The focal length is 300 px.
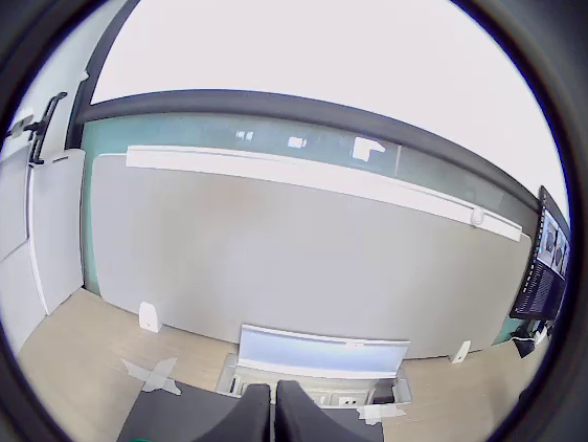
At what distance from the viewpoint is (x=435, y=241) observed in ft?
1.399

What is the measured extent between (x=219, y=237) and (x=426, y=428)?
0.499 m

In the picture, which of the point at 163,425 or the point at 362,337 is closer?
the point at 163,425

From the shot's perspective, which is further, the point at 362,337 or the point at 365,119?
the point at 362,337

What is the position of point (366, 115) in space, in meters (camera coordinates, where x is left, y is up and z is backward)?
(-0.104, 0.150, -0.381)

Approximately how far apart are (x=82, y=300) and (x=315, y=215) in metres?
0.578

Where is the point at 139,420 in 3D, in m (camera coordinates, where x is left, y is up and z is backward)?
(0.224, -0.291, -0.254)

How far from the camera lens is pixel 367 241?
43.2cm

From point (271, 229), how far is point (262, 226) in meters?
0.014

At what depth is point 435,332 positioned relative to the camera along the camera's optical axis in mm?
474

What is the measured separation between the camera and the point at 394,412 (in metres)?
0.358

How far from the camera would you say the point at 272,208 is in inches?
16.80

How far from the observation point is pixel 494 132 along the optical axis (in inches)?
15.03

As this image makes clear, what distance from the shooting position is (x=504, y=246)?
1.379 ft

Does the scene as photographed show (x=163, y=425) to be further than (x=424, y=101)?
No

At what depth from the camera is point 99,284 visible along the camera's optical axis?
499 mm

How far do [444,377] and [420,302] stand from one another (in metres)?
0.212

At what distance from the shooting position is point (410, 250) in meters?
0.433

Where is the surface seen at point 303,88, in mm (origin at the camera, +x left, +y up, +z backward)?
(-17, 197, -395)

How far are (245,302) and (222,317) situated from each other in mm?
57

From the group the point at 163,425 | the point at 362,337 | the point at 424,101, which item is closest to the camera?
the point at 163,425

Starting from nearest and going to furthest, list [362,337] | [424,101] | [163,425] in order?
[163,425]
[424,101]
[362,337]

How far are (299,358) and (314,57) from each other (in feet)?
1.648
